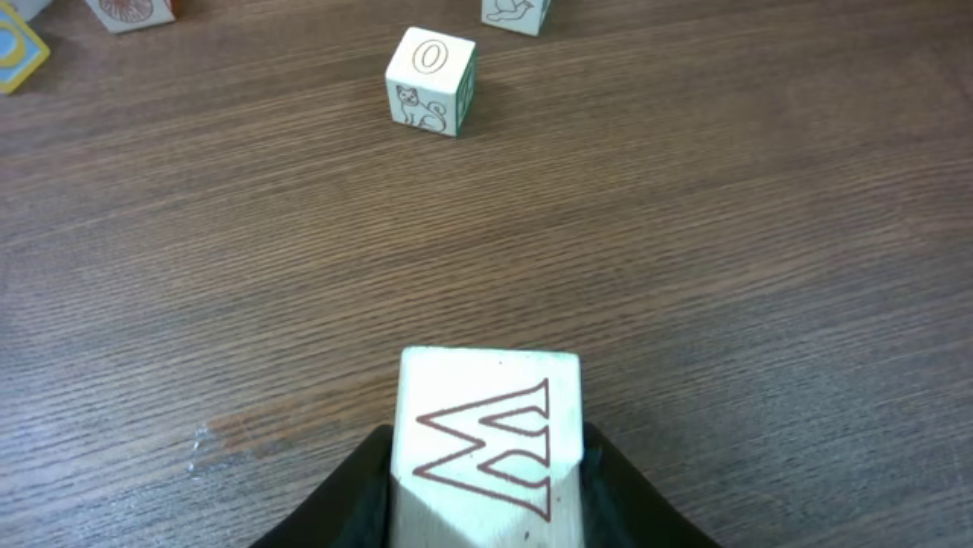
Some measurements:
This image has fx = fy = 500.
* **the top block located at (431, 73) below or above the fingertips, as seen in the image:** above
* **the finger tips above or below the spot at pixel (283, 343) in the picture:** below
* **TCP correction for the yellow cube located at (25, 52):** 210 millimeters to the left, 65 millimeters up
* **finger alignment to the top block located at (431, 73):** 22 millimeters to the left, 58 millimeters up
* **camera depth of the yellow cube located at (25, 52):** 224 millimeters
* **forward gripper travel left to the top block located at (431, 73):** 145 millimeters
